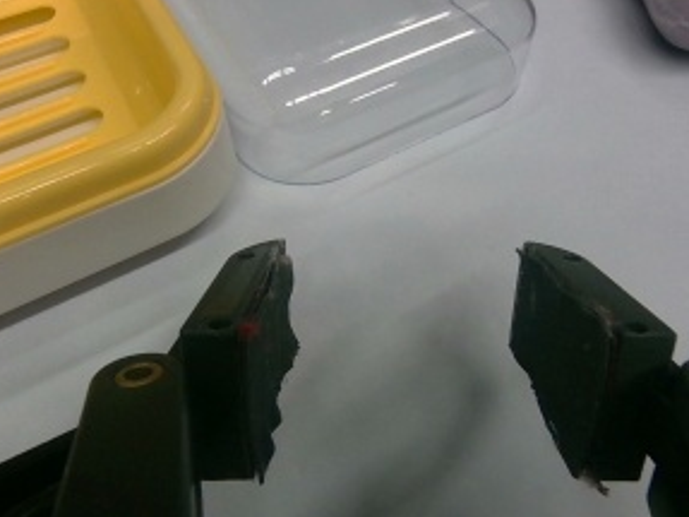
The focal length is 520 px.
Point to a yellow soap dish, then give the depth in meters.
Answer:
(27, 111), 0.146 meters

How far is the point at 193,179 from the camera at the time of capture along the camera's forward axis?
11.2cm

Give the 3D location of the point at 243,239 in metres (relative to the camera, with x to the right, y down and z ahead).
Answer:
(-0.026, -0.005, 0.134)

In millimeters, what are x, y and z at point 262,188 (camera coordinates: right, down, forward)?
(-22, -19, 143)

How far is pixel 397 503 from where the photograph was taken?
10.2 centimetres

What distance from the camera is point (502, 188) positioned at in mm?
141

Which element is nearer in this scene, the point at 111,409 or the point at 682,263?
the point at 111,409

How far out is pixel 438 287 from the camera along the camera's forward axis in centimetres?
12.6

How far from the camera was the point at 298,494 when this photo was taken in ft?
0.339

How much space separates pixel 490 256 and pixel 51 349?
10.7cm

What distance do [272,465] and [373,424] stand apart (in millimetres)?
22

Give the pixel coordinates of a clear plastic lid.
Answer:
[351,63]

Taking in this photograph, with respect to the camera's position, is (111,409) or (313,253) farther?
(313,253)

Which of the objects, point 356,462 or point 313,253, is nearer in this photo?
point 356,462

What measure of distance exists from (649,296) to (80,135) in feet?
0.505

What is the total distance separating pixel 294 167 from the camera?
0.467 feet

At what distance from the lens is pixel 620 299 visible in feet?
0.249

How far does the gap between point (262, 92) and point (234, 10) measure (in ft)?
0.135

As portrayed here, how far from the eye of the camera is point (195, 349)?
0.235 feet
